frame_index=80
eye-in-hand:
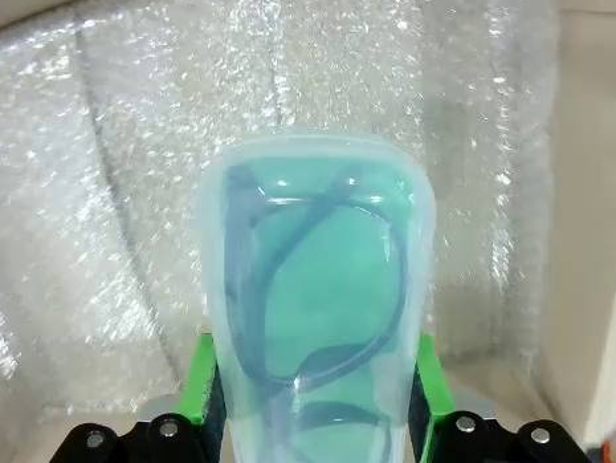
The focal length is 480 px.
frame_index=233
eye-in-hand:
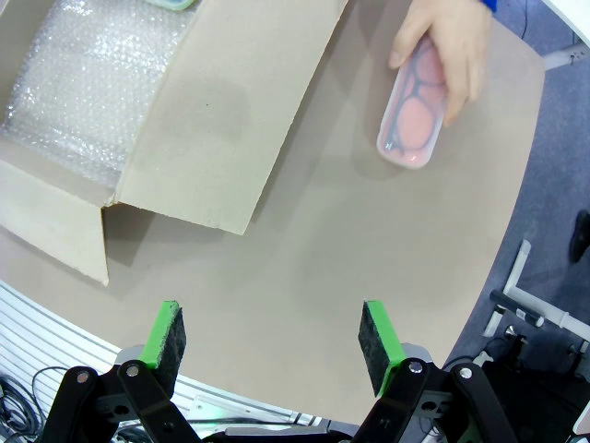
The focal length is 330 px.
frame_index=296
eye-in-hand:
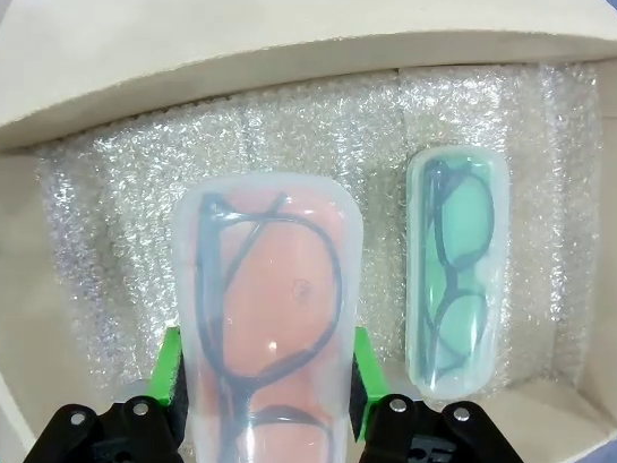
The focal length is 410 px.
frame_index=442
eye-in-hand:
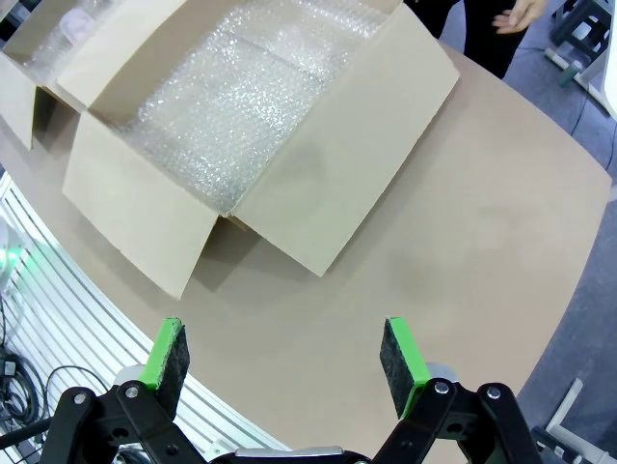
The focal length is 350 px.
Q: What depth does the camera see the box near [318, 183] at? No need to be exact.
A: 14 in
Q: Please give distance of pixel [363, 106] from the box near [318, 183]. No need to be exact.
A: 4 in
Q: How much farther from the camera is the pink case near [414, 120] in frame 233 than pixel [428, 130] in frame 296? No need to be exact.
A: 3 in
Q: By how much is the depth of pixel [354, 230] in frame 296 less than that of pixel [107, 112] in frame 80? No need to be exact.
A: 4 in
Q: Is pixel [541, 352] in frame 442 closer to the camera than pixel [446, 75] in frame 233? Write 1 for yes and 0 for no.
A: 0
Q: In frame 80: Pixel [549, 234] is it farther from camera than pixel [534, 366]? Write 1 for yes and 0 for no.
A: 0
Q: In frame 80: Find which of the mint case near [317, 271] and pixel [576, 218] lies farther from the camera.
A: pixel [576, 218]
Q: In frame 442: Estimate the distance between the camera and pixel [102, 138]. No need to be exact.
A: 14 in
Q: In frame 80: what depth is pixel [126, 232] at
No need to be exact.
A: 10 in
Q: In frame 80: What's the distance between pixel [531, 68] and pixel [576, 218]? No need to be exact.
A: 3 in
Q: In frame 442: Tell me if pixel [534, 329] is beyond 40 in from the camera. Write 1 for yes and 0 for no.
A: 0
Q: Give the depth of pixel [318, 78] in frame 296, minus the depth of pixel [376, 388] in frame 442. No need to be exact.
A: -7 in
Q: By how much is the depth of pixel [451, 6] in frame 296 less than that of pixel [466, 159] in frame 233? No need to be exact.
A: 9 in
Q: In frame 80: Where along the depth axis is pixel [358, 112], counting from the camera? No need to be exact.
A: 9 in
